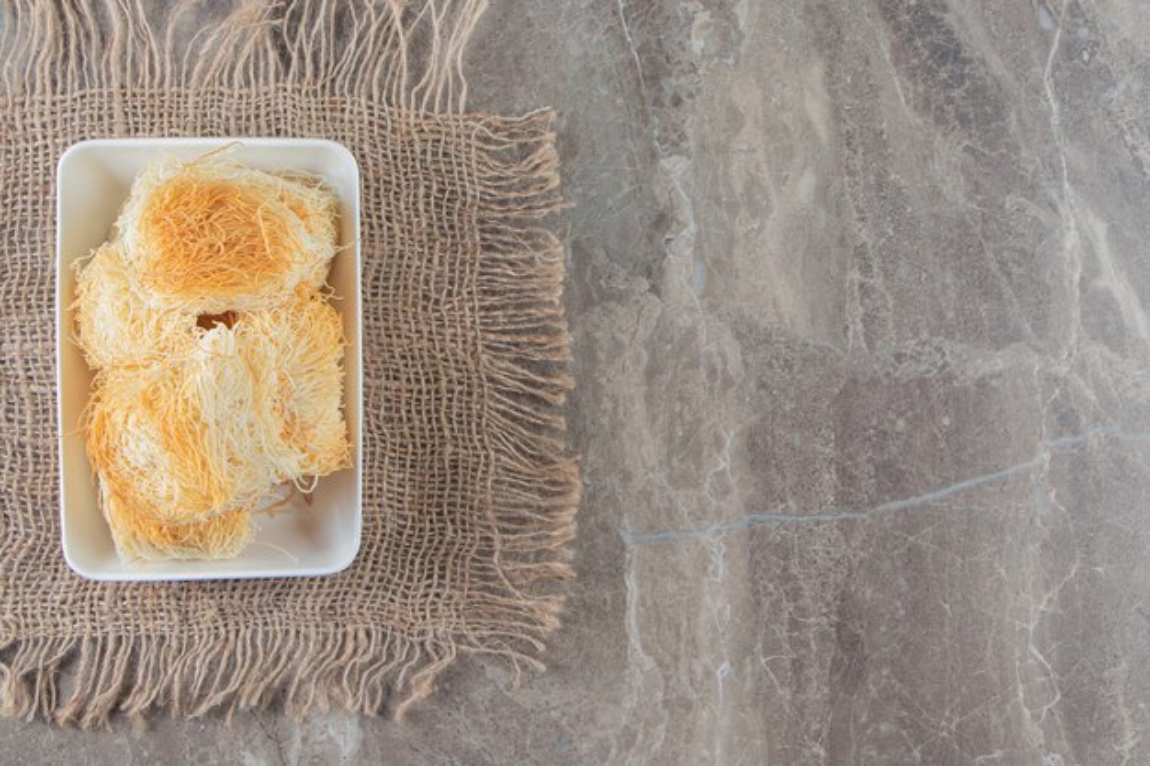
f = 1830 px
What distance is the white rectangular bowl at pixel (74, 377) from the camera at?
[A] 75.2 cm
[B] 41.6 cm
-> A
Guess how far the spot at pixel (447, 180) is from the lens.
[A] 154.5 cm
[B] 44.9 cm
[C] 83.2 cm
-> C
Depth of the spot at pixel (596, 500) from the viewer?
[A] 84.9 cm
[B] 125.9 cm
[C] 186.5 cm
-> A
